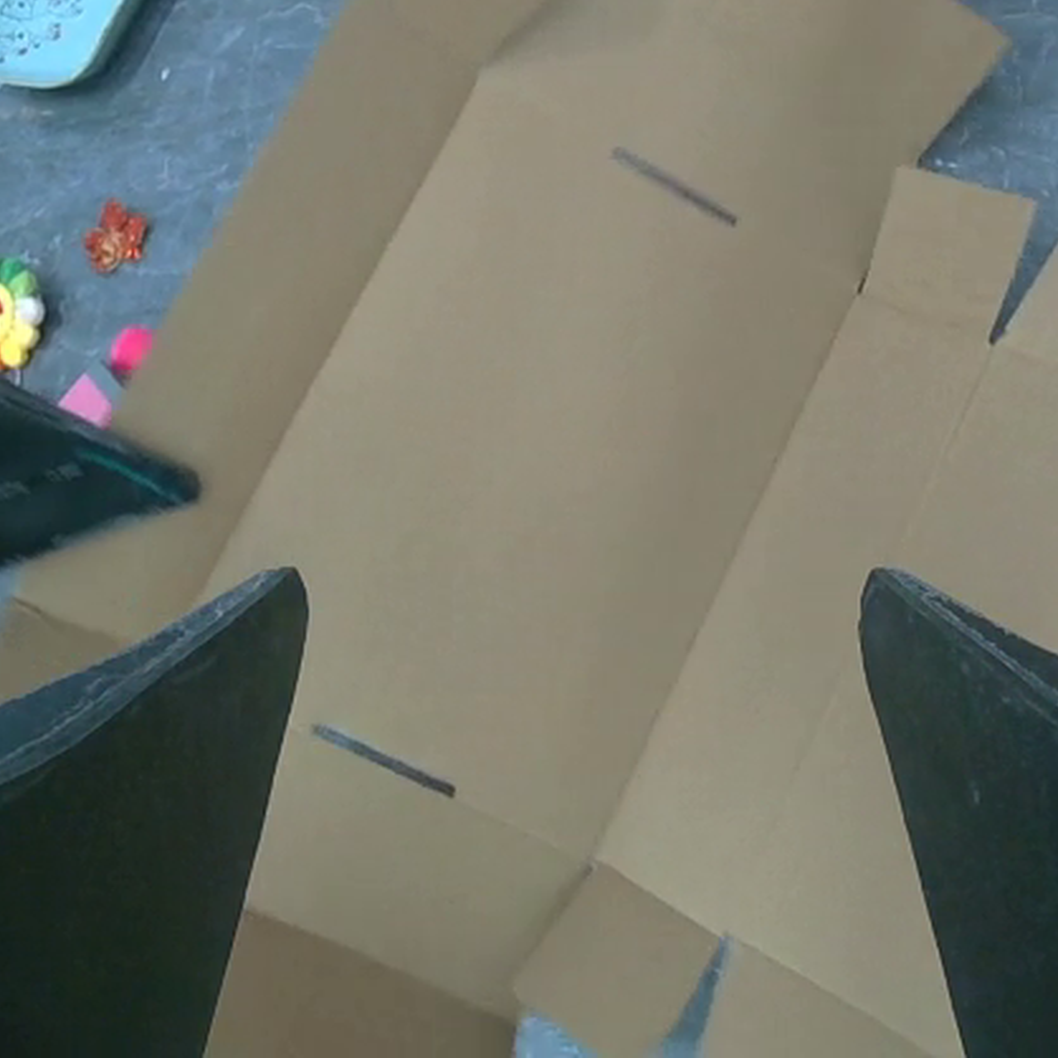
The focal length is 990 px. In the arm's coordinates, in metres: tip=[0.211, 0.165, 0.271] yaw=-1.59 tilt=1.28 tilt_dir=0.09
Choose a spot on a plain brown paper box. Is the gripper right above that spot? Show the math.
Plain brown paper box: at (578, 335)
Where the gripper would land: (808, 758)
Gap right in the image: about -0.071 m
Gap up in the image: about 0.164 m
Image right, in the arm's axes = (cos(yaw), sin(yaw)) = (cos(-1.59), sin(-1.59)) = (-0.019, -1.000)
Image up, in the arm's axes = (-sin(yaw), cos(yaw)) = (1.000, -0.019)
Move = gap right * image right + gap up * image up = -0.071 * (-0.019, -1.000) + 0.164 * (1.000, -0.019) = (0.165, 0.068) m
Target = tip + move = (0.211, 0.165) + (0.165, 0.068) = (0.376, 0.233) m
Distance to move = sqrt(0.165^2 + 0.068^2) = 0.178 m
Lined up (within 0.02 m)? 0.178 >= 0.02, so no
